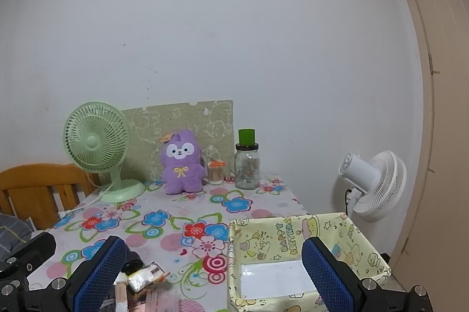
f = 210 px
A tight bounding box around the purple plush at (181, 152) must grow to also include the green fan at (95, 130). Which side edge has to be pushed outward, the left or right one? left
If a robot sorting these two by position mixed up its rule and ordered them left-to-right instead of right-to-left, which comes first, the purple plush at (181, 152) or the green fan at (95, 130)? the green fan
